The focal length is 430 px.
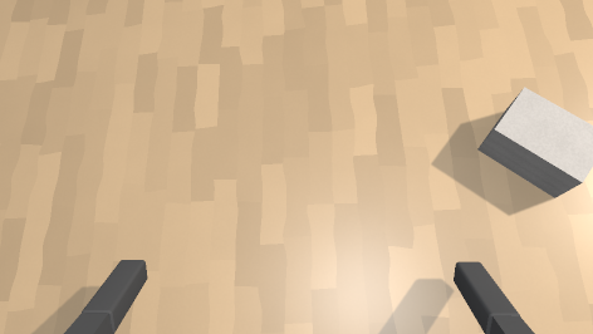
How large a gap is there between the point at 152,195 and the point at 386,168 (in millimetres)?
91

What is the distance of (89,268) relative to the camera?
6.31 inches

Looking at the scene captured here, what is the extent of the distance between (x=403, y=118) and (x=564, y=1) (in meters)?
0.089

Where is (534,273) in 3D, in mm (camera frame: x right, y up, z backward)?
(81, -36, -148)

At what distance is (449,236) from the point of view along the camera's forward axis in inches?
6.08

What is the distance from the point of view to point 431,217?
0.157 m

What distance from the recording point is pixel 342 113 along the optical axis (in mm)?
174

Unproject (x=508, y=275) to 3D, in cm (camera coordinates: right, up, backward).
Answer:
(7.3, -3.7, -14.9)

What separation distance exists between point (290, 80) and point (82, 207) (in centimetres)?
9.7

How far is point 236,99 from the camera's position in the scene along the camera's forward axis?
0.180m

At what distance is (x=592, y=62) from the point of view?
0.569 feet

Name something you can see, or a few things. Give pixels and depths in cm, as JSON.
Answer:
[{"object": "block", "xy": [544, 143], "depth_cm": 14.4}]

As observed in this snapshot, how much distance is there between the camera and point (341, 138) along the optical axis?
0.170 m

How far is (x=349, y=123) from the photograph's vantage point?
0.172 metres
